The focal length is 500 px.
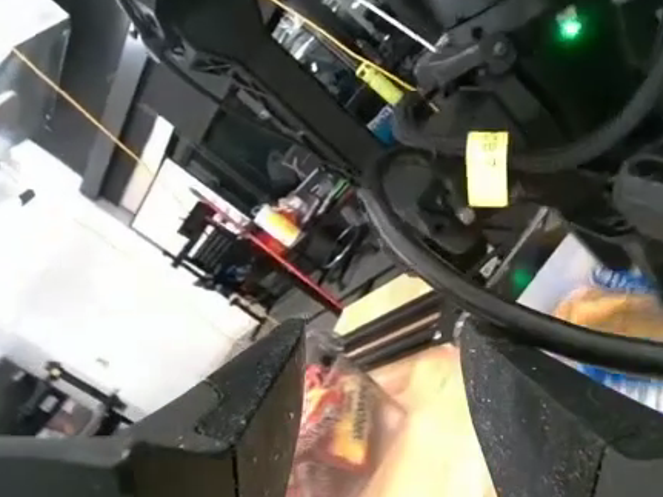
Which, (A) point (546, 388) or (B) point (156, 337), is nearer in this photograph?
(A) point (546, 388)

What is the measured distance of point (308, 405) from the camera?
19.16 inches

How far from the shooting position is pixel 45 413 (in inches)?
154.72

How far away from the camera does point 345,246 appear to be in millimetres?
3967

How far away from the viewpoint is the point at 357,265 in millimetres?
3868

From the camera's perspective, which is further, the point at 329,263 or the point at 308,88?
the point at 329,263

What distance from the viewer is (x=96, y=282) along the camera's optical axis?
172.55 inches

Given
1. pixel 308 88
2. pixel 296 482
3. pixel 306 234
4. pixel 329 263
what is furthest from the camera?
pixel 329 263

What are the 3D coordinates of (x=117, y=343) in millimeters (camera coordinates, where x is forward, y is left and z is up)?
(4378, 1885, -840)

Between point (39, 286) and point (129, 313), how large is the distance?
78.1 cm

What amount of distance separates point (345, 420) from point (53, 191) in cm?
464.7

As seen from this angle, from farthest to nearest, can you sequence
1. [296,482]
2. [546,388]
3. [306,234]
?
[306,234] → [296,482] → [546,388]

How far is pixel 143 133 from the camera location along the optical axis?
13.216ft

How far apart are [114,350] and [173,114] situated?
2.108 metres

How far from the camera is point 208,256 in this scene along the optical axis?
2.521 meters

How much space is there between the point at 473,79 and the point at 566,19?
0.038 meters

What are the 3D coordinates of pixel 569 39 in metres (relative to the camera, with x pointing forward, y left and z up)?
(0.179, -0.087, 0.076)

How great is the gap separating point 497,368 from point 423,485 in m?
0.395

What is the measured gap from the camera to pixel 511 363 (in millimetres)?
80

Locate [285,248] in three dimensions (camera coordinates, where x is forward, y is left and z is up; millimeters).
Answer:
(2449, 227, 0)

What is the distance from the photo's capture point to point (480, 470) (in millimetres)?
387

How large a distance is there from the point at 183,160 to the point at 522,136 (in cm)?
412.6

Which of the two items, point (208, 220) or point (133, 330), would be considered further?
point (133, 330)
